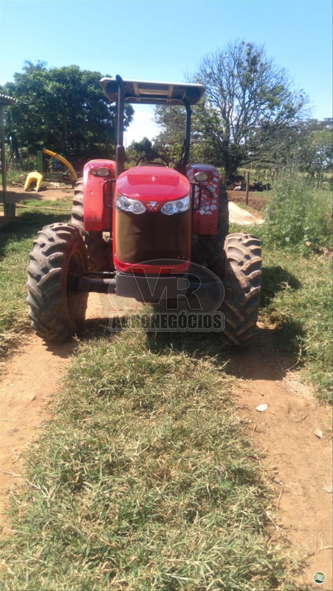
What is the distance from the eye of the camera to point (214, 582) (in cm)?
188

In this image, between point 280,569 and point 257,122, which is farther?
point 257,122

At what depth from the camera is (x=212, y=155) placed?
22438 millimetres

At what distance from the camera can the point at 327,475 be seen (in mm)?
2732

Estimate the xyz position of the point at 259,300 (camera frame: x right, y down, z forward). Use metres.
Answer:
(0.81, 0.04, 3.87)

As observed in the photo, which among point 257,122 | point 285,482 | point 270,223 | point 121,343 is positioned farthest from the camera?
point 257,122

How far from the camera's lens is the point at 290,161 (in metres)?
9.97

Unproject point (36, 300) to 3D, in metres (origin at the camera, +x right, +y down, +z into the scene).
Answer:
(-1.13, 0.04, 3.84)

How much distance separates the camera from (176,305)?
14.0ft

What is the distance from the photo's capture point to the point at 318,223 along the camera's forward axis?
8023mm

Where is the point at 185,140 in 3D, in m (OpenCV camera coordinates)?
(0.20, -1.67, 4.74)

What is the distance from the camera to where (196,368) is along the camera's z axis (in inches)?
141

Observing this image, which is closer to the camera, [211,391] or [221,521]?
[221,521]

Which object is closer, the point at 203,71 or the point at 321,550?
the point at 321,550

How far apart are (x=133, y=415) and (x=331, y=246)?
600 centimetres

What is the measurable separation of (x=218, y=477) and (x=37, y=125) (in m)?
23.2

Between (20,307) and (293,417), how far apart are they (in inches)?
116

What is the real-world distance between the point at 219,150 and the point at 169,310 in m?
19.5

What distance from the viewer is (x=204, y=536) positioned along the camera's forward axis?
6.76 feet

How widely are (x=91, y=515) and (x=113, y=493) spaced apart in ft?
0.51

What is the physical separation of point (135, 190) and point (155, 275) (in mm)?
698

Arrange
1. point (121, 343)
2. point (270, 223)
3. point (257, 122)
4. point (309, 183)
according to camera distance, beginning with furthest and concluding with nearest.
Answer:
point (257, 122)
point (309, 183)
point (270, 223)
point (121, 343)

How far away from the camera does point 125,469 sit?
2459 mm
